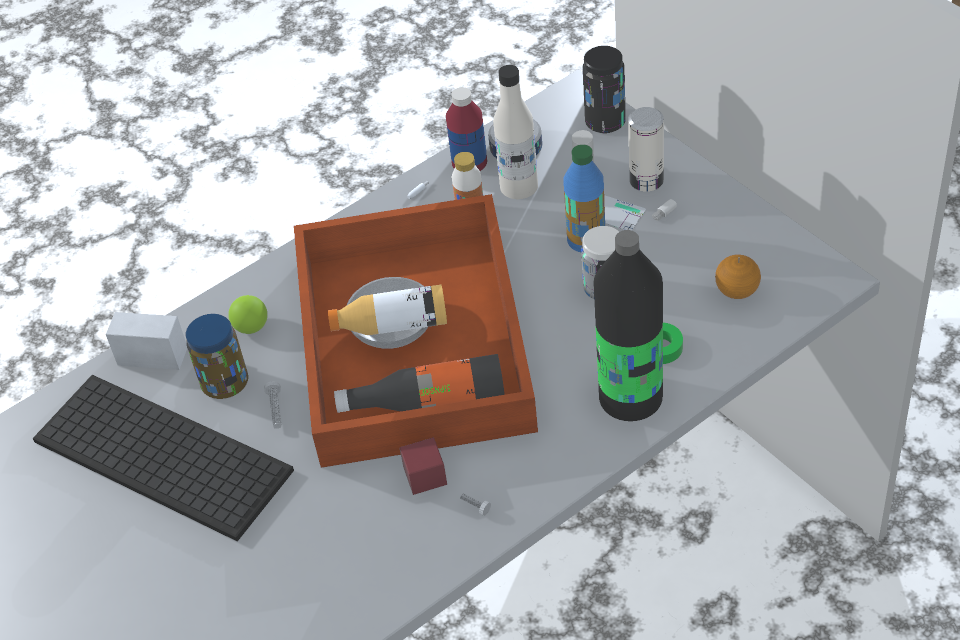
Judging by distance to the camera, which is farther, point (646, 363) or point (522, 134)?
point (522, 134)

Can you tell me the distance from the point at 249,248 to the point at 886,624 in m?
1.590

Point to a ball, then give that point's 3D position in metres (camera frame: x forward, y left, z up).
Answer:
[247, 314], at (2.326, 0.336, 0.008)

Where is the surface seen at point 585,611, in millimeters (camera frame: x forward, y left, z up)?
(2875, -188, -520)

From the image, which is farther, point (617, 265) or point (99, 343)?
point (99, 343)

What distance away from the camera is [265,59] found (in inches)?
157.57

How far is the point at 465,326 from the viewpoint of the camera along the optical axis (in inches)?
92.01

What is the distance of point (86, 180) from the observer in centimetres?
375.8

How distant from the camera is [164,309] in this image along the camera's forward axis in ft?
11.351

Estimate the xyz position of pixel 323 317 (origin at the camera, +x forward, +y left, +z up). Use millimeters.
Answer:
(2373, 230, 4)

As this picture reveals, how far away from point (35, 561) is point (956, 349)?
189.1 centimetres

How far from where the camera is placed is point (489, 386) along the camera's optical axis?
7.228 ft

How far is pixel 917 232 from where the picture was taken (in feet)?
7.736

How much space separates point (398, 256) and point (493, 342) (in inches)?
9.17

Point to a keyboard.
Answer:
(165, 456)

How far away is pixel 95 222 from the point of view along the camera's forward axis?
12.008 ft

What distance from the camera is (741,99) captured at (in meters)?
2.539

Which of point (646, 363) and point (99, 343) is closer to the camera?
point (646, 363)

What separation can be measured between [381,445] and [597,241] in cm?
42.7
